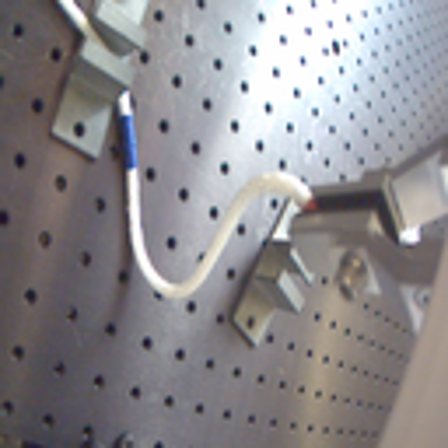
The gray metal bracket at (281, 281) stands three centimetres high.
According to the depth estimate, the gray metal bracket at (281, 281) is twenty-four centimetres from the camera.
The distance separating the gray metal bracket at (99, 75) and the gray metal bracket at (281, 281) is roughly fifteen centimetres.
